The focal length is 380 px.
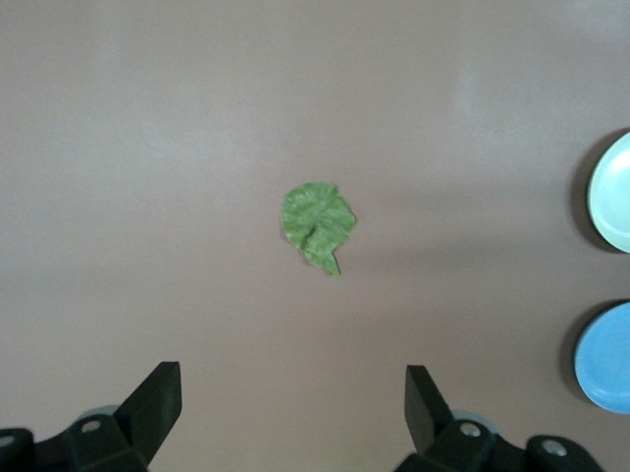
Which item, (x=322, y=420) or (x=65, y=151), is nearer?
(x=65, y=151)

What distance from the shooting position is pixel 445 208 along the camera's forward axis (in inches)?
23.26

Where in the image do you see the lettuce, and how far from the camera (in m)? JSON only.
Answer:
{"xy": [318, 224], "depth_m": 0.585}

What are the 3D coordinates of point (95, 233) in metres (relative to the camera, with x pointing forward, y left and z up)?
(0.586, 0.344, 0.010)

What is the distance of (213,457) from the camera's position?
651 millimetres

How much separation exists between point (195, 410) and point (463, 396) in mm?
451

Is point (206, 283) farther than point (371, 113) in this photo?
Yes

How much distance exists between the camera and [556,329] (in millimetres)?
626

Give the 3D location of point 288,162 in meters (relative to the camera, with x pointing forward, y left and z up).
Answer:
(0.575, 0.044, 0.117)

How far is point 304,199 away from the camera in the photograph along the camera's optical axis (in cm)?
58.1

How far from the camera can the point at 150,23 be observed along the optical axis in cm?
54.0

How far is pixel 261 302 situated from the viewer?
1.999ft

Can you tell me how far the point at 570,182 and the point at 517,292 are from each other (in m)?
0.19

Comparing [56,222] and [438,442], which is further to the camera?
[56,222]

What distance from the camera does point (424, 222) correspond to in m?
0.59

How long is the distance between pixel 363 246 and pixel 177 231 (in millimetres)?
289

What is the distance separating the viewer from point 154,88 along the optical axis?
554mm

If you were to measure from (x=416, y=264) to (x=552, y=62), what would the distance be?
359 mm
